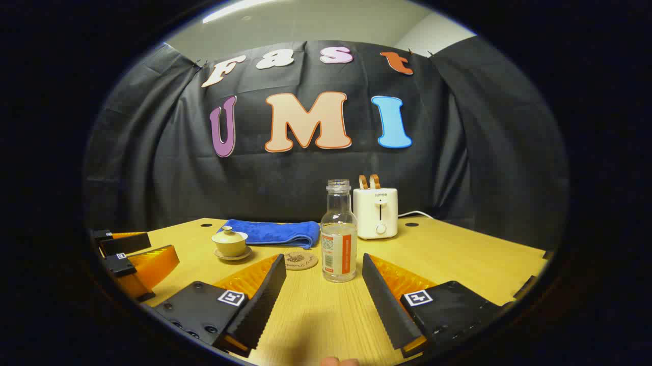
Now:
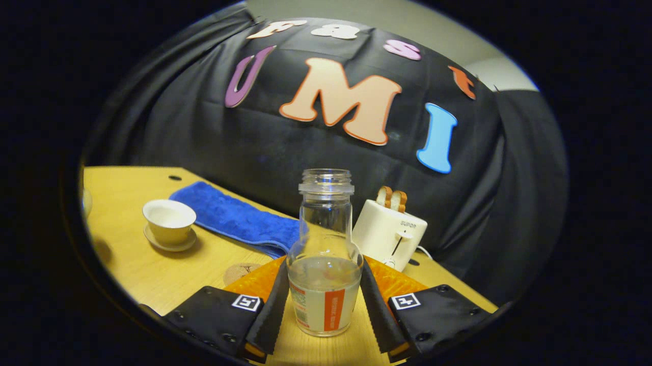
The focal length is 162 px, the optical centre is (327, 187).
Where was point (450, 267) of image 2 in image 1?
[455, 220]
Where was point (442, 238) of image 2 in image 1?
[433, 198]
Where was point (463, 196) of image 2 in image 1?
[434, 159]
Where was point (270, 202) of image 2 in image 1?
[287, 217]
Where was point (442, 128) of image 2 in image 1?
[392, 112]
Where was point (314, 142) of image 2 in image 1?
[299, 163]
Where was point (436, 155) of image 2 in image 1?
[395, 135]
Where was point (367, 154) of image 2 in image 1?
[340, 157]
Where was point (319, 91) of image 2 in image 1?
[287, 123]
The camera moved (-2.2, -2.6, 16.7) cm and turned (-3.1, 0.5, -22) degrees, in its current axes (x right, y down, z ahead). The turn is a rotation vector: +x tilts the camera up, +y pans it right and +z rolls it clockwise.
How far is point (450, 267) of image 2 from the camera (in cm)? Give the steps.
Same point in image 1: (455, 220)
Lens distortion: too large to triangulate
Depth by eye ≈ 53.5 cm
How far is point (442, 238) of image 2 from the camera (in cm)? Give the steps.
Same point in image 1: (433, 198)
Lens distortion: too large to triangulate
Depth by eye ≈ 54.6 cm
